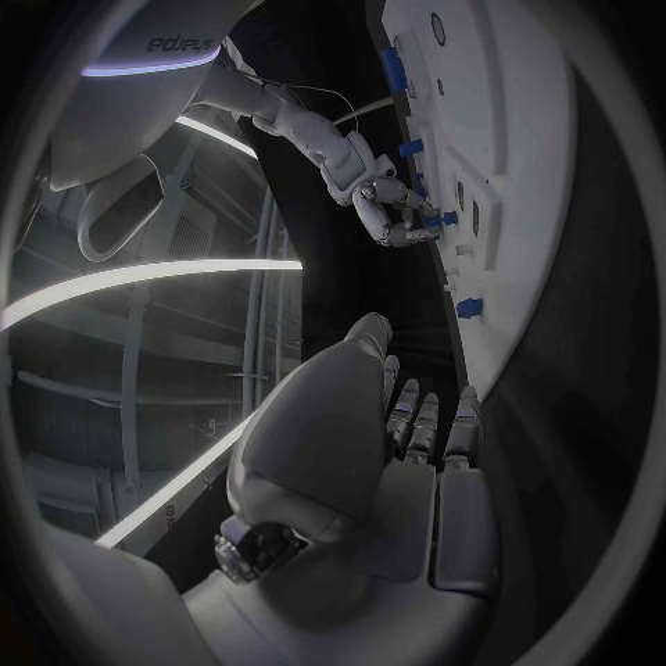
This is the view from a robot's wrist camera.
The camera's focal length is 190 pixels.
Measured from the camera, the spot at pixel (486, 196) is 7.6 cm away.
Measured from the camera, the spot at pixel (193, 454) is 175.4 cm away.
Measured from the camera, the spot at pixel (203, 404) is 191.3 cm away.
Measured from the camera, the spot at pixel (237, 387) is 225.0 cm away.
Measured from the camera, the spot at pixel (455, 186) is 12.1 cm away.
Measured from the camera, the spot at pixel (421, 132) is 16.8 cm away.
